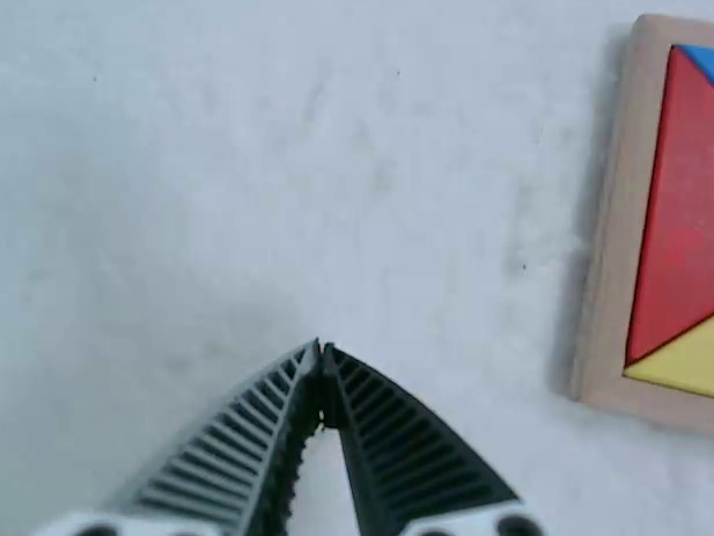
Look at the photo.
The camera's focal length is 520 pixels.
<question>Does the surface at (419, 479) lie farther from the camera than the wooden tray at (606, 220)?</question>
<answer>no</answer>
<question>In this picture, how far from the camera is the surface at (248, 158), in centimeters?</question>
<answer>About 16.0 centimetres from the camera.</answer>
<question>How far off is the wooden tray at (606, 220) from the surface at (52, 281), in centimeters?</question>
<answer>Around 16.1 centimetres.</answer>
